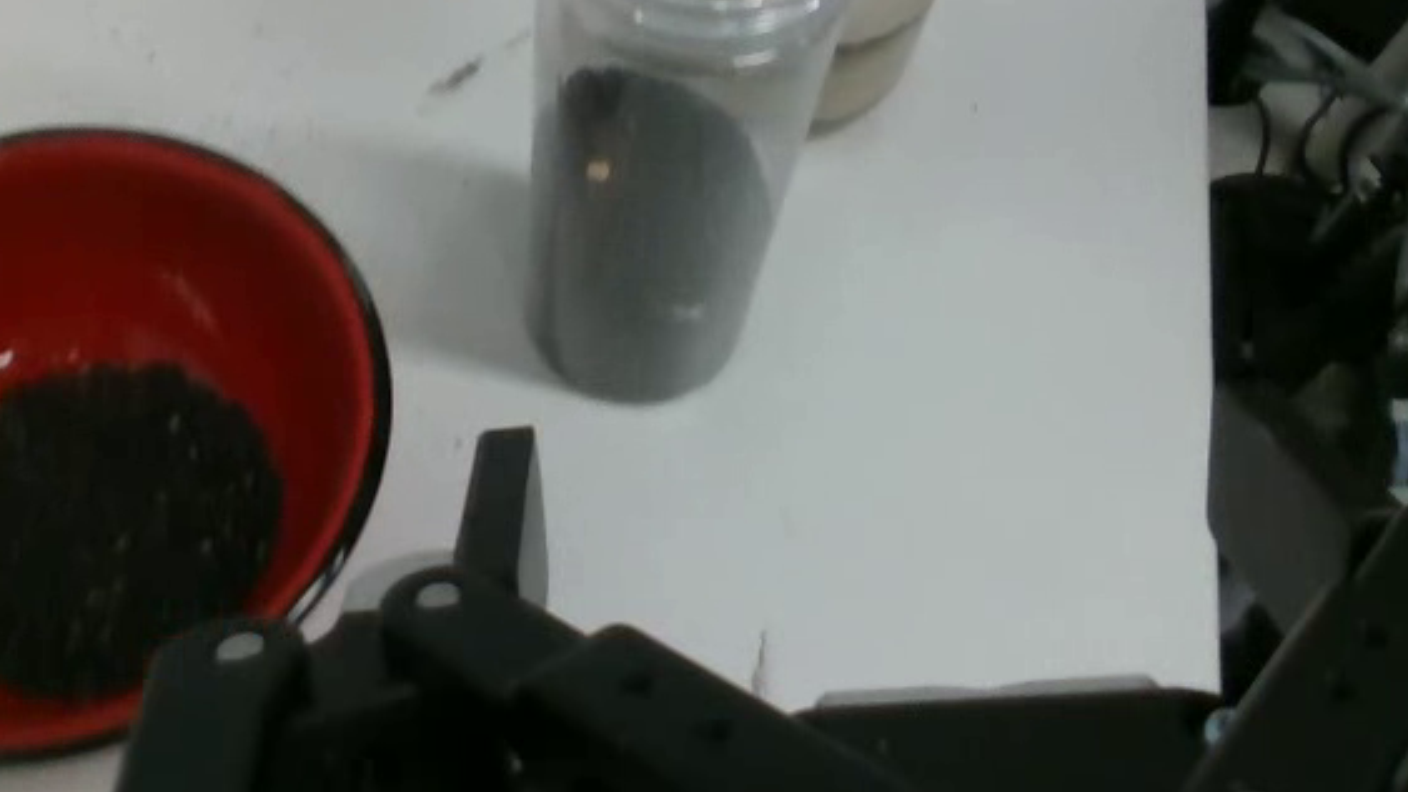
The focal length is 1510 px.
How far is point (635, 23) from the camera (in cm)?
28.3
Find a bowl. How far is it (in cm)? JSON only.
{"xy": [86, 429], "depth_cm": 40.3}
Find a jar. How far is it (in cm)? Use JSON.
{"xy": [682, 91], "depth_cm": 29.8}
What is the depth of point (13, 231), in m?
0.393
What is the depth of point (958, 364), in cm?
44.4
